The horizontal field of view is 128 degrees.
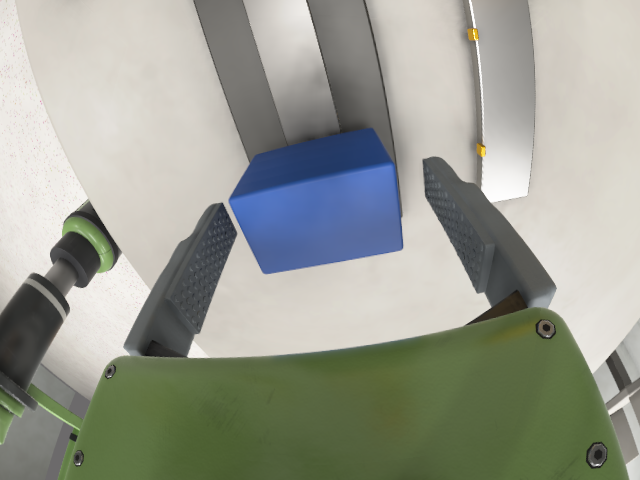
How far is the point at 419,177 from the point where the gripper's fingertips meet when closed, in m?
0.096

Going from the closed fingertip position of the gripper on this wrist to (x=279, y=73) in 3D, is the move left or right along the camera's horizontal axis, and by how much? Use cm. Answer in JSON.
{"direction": "left", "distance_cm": 2.4}

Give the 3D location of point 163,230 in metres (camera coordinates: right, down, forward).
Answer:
(-0.143, -0.009, 0.235)

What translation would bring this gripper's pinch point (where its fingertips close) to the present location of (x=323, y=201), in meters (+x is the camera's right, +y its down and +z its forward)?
(0.000, 0.006, -0.030)

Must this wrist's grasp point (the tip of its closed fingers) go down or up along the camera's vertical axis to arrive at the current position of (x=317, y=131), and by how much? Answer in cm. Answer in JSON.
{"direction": "up", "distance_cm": 4.2}

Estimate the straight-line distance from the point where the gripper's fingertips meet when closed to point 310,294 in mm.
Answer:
155

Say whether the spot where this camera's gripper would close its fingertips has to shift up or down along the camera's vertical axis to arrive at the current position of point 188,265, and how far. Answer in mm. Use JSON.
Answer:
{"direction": "down", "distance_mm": 32}

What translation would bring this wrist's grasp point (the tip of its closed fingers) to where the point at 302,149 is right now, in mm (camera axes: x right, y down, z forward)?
(-10, -25, -3)

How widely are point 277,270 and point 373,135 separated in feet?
0.268

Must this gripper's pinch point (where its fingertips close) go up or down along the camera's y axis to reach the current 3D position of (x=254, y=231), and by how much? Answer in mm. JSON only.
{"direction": "down", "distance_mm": 18}

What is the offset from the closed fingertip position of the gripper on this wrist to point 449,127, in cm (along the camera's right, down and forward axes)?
(9.0, -5.8, 3.2)

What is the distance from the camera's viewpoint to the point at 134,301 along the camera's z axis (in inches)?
59.11

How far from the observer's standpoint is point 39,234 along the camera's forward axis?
119.8cm

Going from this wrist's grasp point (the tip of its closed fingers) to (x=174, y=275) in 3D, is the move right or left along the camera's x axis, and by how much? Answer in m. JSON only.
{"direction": "left", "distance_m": 0.058}

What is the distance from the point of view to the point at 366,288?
0.896 ft

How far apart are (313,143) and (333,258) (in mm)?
62

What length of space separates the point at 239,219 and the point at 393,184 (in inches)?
2.60

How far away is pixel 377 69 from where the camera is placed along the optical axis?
150mm

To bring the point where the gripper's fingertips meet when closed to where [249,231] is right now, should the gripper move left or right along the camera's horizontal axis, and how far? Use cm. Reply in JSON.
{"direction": "left", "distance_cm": 3.3}

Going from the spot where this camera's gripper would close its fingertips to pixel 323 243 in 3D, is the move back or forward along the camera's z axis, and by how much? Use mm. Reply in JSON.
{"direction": "back", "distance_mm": 18}
